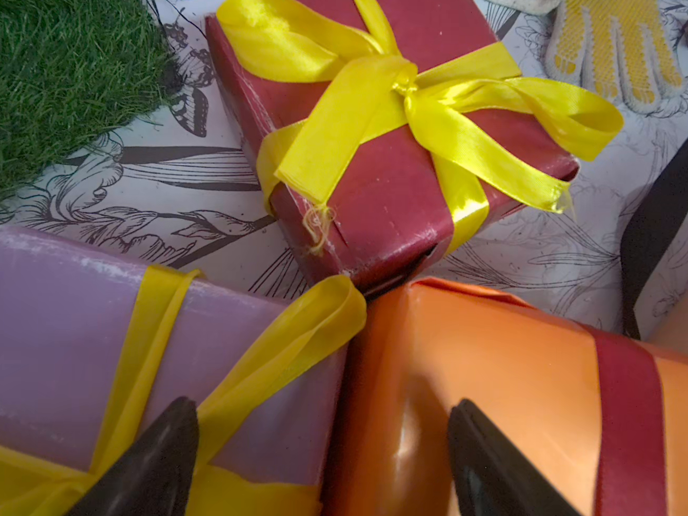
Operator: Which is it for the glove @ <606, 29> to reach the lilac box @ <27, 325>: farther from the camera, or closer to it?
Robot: closer
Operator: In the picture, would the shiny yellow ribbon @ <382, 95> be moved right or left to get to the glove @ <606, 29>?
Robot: right
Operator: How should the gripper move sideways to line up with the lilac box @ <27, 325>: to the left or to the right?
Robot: left
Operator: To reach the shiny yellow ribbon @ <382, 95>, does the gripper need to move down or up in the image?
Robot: up
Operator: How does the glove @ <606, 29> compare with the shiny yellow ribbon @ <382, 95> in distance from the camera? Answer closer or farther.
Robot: farther
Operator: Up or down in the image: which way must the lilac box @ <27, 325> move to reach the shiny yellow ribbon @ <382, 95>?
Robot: up
